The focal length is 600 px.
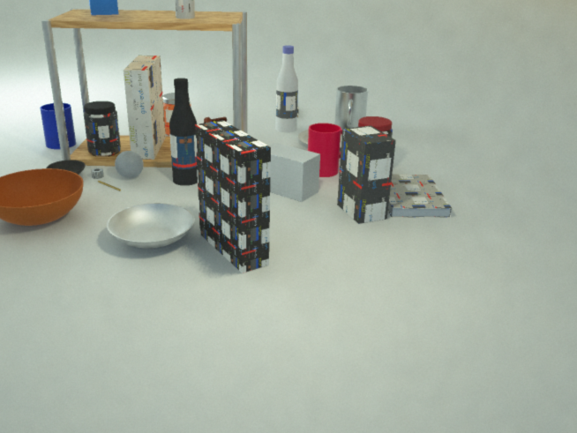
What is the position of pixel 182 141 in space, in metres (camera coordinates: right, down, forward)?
(-0.230, -0.162, 1.296)

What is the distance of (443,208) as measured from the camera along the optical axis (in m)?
1.226

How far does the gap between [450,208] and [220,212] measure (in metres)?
0.483

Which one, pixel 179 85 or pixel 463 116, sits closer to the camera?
pixel 179 85

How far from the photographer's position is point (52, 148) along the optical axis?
153.0cm

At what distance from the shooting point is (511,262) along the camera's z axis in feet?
3.536

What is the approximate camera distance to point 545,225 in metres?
1.213

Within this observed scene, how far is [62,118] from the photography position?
1.377 metres

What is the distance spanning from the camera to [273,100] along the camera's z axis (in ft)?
6.504

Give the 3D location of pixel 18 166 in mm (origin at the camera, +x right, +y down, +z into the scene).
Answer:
(-647, -120, 1421)

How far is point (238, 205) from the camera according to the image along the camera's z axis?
969 mm

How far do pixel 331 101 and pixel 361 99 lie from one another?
1.083 feet

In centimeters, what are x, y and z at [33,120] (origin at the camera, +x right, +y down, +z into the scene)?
(-74.5, -28.2, 174.1)

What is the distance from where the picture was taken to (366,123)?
4.512ft

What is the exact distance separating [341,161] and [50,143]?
0.781 meters

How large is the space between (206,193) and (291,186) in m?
0.261

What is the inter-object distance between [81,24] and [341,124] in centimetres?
74.3

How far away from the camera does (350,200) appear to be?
121.1 centimetres

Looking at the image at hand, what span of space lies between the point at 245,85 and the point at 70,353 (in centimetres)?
90.0
